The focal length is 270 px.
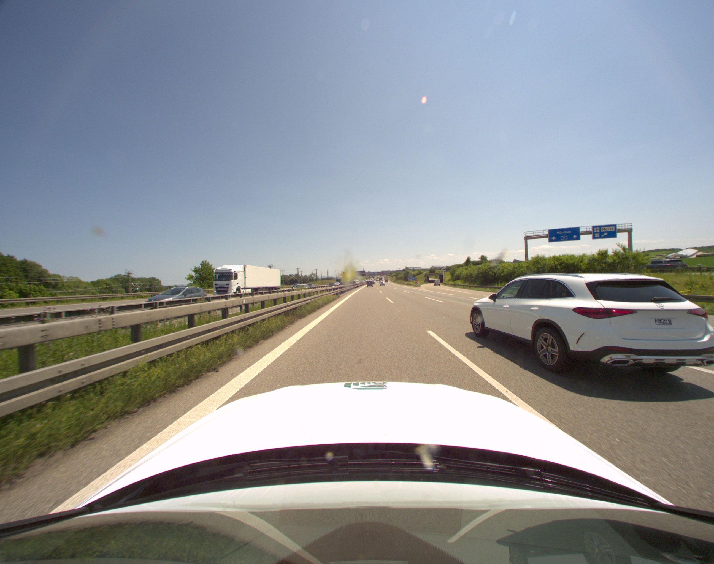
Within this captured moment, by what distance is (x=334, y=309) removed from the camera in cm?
1493

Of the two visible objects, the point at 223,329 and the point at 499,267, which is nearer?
the point at 223,329

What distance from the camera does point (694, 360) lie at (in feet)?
8.60

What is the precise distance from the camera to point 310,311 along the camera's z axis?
43.8 feet

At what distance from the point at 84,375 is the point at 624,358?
6.18 metres

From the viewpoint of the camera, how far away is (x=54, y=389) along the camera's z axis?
2.66m

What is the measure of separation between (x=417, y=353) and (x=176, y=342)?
4489 millimetres

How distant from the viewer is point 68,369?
2810 mm

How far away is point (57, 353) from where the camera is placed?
3.68 m

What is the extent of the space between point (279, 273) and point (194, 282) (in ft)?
67.4

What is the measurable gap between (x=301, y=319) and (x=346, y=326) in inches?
115

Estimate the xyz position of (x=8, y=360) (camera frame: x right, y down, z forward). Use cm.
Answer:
(-475, 106, 359)

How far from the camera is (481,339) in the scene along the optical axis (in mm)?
7020

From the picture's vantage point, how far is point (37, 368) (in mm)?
2845

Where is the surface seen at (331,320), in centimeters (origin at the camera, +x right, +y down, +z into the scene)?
(-124, 159, 1081)

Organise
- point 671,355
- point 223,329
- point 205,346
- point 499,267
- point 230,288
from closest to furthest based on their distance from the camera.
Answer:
point 671,355 < point 205,346 < point 223,329 < point 230,288 < point 499,267

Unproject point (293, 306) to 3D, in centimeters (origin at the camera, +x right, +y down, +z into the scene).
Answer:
(-304, 116, 1189)

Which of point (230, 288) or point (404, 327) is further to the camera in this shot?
point (230, 288)

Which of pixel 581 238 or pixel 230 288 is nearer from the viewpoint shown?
pixel 230 288

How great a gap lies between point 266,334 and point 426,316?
22.7 feet

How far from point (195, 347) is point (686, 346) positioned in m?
6.29

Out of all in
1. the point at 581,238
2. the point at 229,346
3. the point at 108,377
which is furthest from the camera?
the point at 581,238

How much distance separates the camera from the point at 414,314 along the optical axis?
12491 millimetres
